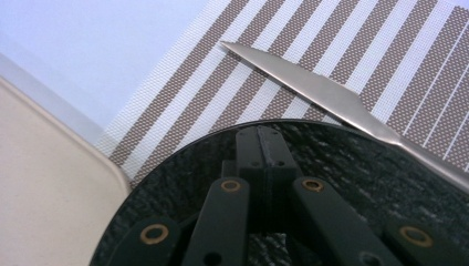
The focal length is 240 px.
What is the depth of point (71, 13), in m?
0.185
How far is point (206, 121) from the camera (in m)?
0.159
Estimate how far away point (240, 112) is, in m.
0.159
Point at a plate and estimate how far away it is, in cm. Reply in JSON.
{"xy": [388, 183], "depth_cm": 12.2}
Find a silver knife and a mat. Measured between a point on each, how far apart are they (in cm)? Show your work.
Silver knife: at (314, 90), depth: about 15.6 cm
Mat: at (333, 45), depth: about 16.7 cm
Difference across the image: about 3.7 cm
Depth difference = 16.7 - 15.6 = 1.1 cm
Distance = sqrt(difference across the image^2 + depth difference^2) = sqrt(3.7^2 + 1.1^2) = 3.9 cm
